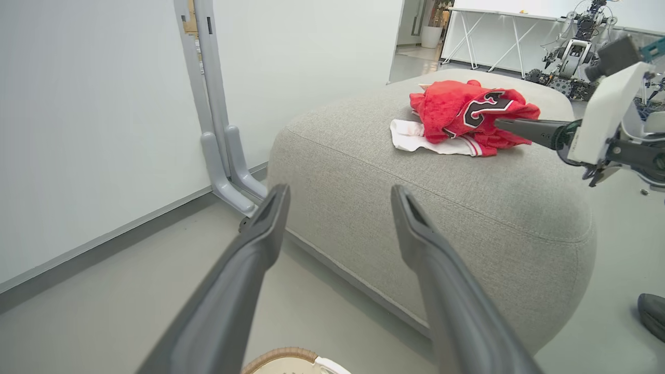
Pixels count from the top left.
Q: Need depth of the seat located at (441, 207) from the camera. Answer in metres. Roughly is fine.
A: 0.34m
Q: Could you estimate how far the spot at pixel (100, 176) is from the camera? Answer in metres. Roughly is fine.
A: 0.50m
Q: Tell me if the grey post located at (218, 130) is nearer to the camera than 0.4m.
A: nope
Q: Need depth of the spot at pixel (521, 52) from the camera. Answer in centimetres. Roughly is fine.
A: 317cm
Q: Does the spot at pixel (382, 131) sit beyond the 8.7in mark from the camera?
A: yep
